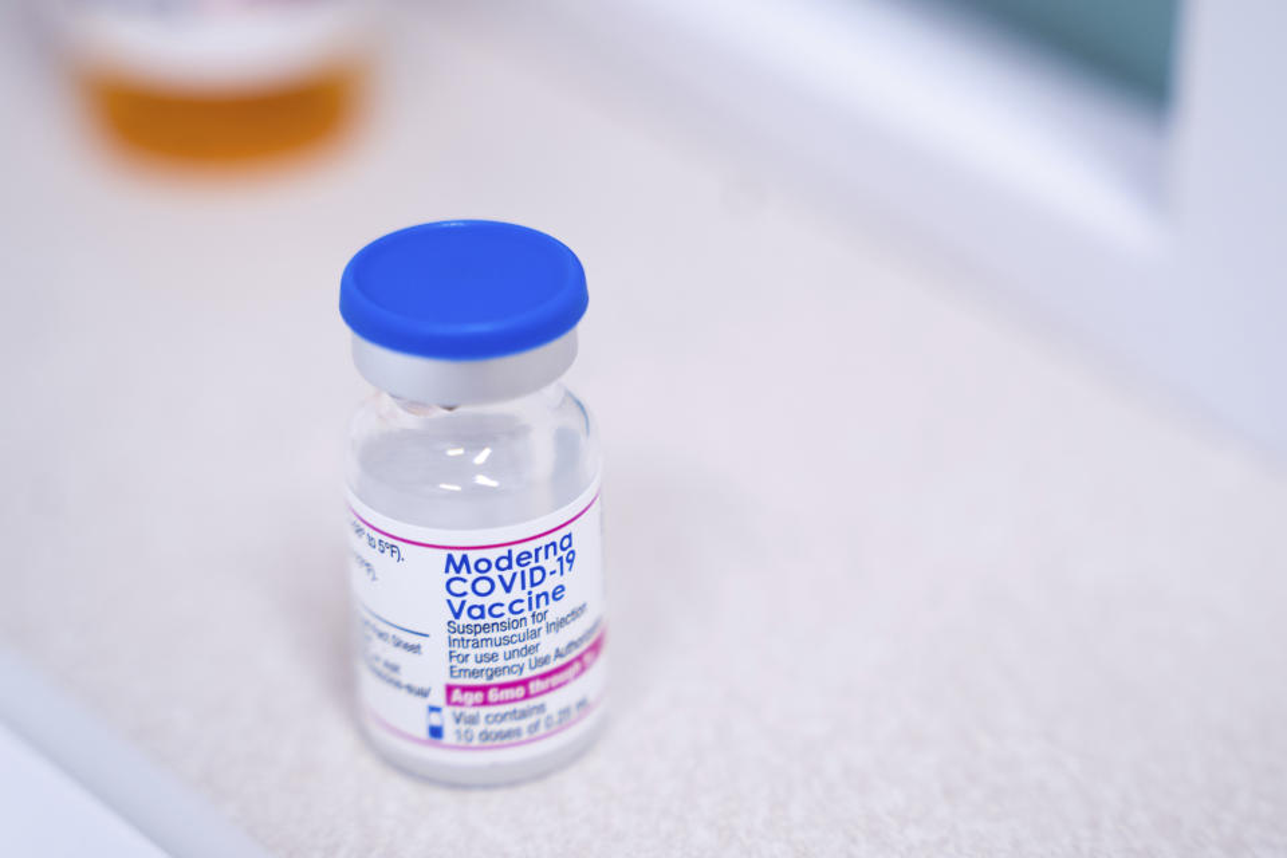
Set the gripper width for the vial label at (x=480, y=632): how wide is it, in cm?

2.3cm, roughly.

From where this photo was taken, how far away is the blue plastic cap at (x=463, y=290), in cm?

20.5cm from the camera.

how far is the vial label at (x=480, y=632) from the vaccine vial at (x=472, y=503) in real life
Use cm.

Looks like 1.2cm.

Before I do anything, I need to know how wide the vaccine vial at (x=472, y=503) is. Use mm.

Close to 23mm.

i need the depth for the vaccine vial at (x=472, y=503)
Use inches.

I'd estimate 8.5in.

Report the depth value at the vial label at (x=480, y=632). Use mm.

Depth: 214mm.

